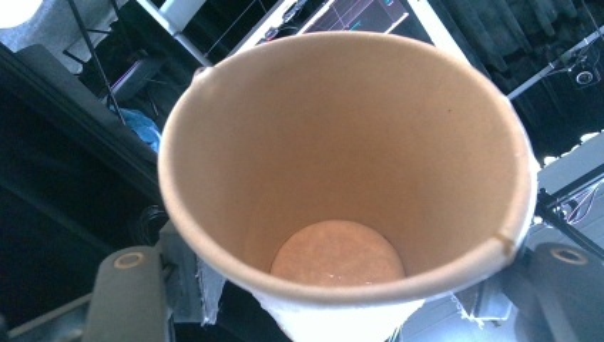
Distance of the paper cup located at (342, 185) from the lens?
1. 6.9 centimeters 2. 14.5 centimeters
2
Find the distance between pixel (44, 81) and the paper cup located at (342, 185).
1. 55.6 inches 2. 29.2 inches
1
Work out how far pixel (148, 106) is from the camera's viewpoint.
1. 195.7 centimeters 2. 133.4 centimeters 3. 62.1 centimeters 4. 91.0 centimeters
1
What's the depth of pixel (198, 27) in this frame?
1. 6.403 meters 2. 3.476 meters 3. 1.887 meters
3
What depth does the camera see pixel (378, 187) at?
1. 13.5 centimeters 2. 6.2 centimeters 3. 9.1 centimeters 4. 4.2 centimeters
1
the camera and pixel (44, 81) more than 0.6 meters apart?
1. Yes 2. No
1
